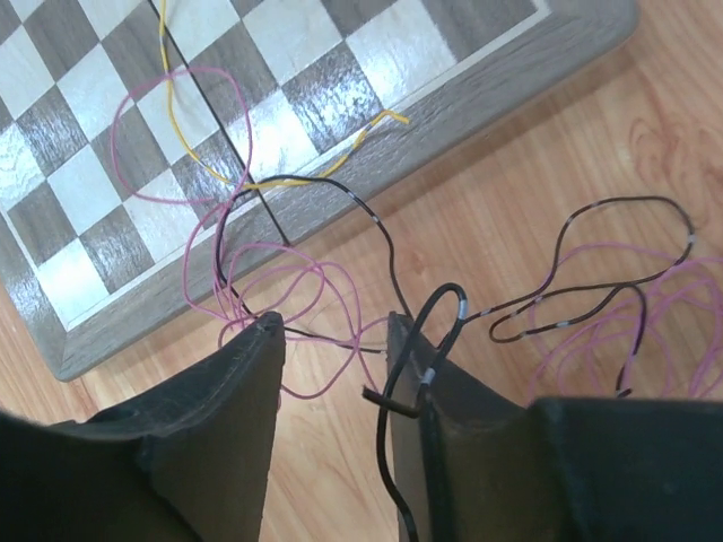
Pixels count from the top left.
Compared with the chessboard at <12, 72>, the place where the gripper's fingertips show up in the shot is lower.
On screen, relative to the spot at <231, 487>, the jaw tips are higher.
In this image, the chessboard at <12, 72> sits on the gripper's left.
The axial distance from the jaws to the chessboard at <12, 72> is 12 centimeters.
